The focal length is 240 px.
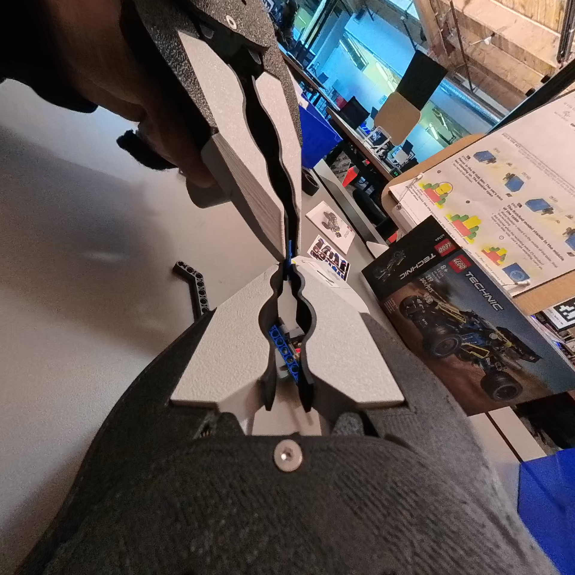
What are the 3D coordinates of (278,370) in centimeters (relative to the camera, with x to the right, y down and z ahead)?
(-0.7, 6.8, 20.0)

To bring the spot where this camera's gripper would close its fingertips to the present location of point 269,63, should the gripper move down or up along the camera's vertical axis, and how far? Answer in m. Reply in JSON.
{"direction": "up", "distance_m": 0.113}

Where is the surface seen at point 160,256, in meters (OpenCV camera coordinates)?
(-0.102, -0.025, 0.193)

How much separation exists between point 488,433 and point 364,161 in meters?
2.077

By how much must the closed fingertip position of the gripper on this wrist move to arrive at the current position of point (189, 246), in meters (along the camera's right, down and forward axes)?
(-0.089, -0.022, 0.066)

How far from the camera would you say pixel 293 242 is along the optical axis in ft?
0.439

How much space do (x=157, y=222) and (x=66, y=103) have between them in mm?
88

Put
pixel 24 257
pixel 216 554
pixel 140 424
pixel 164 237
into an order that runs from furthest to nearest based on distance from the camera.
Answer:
pixel 164 237 → pixel 24 257 → pixel 140 424 → pixel 216 554

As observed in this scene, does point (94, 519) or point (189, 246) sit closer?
point (94, 519)

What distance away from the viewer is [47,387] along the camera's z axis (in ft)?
0.368

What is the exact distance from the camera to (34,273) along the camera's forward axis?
0.441 feet

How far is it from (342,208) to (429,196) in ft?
0.677

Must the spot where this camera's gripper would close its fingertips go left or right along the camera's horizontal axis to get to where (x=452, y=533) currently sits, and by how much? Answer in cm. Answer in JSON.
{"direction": "right", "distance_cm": 2.7}

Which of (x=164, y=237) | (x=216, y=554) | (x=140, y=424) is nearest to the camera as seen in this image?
(x=216, y=554)

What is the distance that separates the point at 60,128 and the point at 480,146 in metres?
0.641

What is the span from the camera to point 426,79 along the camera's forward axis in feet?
5.175

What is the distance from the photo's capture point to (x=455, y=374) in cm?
33.1

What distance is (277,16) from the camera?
2798mm

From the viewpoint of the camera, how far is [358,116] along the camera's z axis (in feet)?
13.241

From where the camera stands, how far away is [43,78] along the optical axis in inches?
5.25

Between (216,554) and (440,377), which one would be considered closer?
(216,554)

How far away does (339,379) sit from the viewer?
0.227 feet

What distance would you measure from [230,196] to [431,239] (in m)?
0.342

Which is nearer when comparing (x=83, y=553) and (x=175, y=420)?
(x=83, y=553)

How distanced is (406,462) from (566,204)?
1.906ft

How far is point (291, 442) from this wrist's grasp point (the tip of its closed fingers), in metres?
0.111

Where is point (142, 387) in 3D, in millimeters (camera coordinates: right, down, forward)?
(-40, 28, 67)
